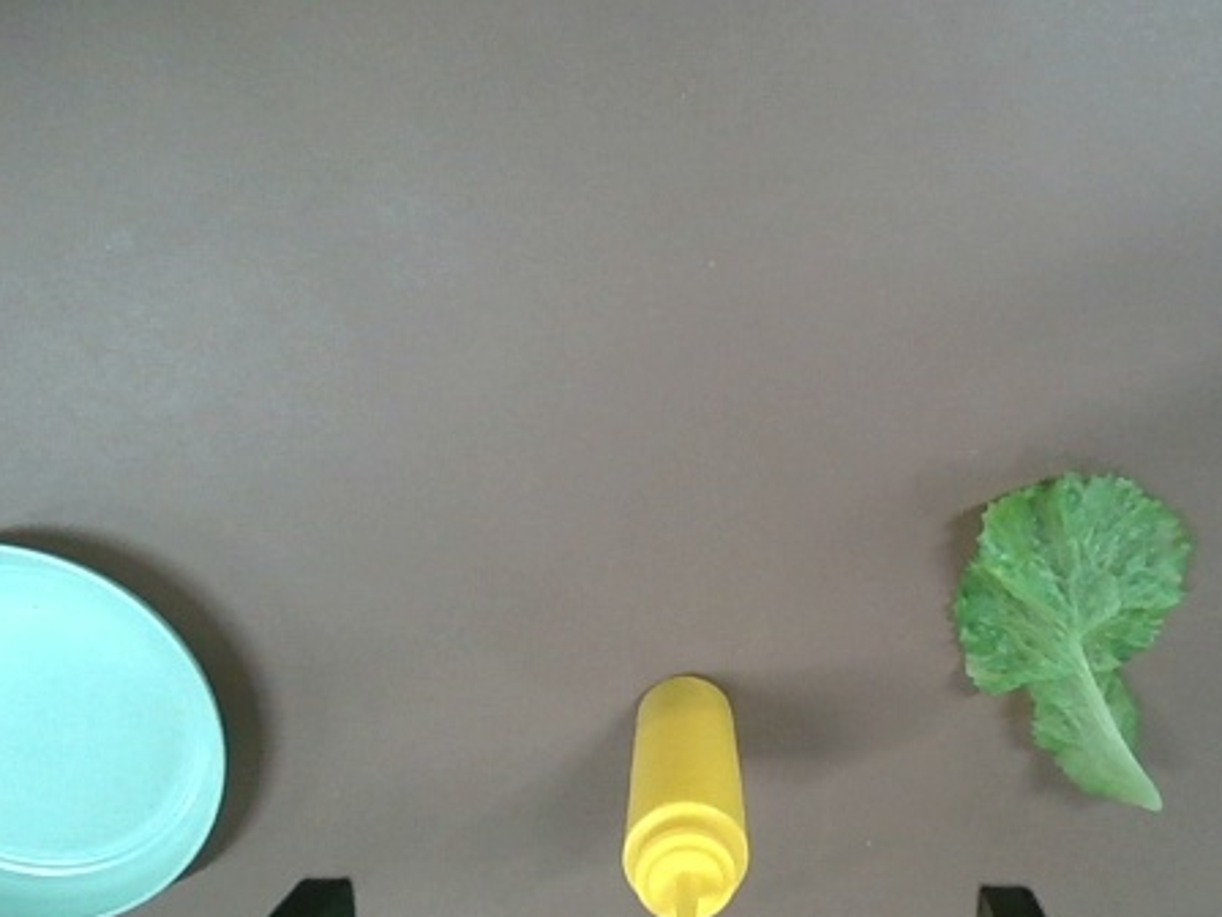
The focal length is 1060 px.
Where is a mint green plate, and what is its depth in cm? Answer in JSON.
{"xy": [45, 738], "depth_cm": 51.4}
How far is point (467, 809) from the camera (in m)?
0.541
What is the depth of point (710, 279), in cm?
48.0
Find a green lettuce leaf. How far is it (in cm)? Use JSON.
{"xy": [1070, 588], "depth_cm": 50.3}
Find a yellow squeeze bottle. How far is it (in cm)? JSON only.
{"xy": [688, 850], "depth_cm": 38.7}
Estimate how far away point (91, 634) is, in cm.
50.2
